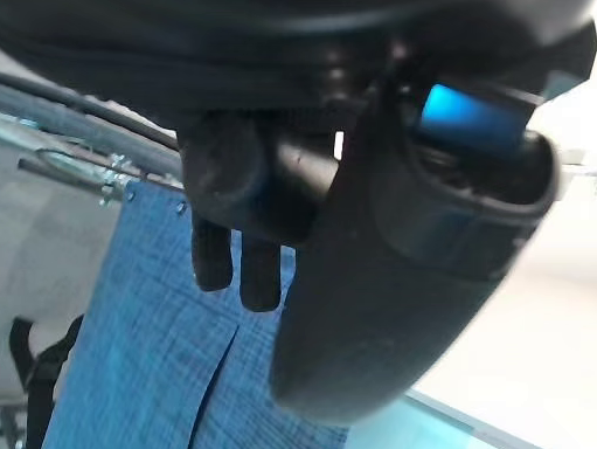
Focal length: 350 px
Operator: Check the photo: how much farther is the surface at (147, 315) than the surface at (491, 12)? Give it in cm. Roughly is fine.
Robot: Around 27cm
Operator: How far into the scene is the surface at (110, 276), counting from the camera? Give it in cm. Roughly is fine.
Robot: Around 38cm
Operator: Can you measure the surface at (147, 315) to the surface at (151, 379)? Give it in cm. Roughly is fine.
Robot: Around 6cm
Operator: Checking: how far is the surface at (151, 379) from my camera right now? Give it in cm. Roughly is fine.
Robot: Around 28cm
Operator: Compared with the surface at (270, 158), is the surface at (16, 145) closer to the camera? Yes or no?
Robot: No
Operator: The surface at (313, 98) is how far from the camera? Give it in cm. Roughly is fine.
Robot: Around 5cm
